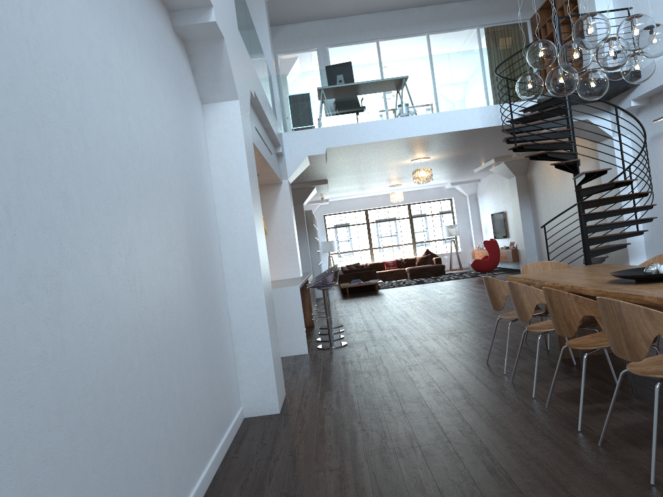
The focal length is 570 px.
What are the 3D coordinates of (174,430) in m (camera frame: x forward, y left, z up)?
(2.83, 0.77, -0.89)

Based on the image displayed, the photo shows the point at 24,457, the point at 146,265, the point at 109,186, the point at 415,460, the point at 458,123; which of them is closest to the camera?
the point at 24,457

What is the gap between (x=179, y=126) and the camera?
3.76 meters

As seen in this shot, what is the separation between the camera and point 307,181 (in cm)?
1403

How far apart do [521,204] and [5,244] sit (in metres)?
14.7

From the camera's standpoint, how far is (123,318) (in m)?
2.36

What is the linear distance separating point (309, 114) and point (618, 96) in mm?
5134

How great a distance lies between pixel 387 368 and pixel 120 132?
3880 millimetres

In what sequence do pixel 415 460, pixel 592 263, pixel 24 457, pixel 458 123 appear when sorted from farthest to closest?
pixel 458 123
pixel 592 263
pixel 415 460
pixel 24 457

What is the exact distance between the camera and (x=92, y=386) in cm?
199

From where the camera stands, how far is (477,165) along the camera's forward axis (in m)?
15.3

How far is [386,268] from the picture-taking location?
1931 cm

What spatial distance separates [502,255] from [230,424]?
1366 centimetres

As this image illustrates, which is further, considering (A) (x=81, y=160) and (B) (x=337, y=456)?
(B) (x=337, y=456)

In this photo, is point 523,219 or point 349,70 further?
point 523,219

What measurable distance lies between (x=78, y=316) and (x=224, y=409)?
224 cm

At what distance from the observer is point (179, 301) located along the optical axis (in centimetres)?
320

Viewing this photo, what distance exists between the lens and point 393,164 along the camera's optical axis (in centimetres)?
1290

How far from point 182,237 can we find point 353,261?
689 inches

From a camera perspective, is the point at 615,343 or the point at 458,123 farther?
the point at 458,123

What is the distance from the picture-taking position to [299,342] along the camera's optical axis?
7174mm

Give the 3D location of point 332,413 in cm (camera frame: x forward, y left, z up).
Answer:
(442, -1, -127)

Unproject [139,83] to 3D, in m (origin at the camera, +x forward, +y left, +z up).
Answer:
(3.00, 1.00, 0.86)
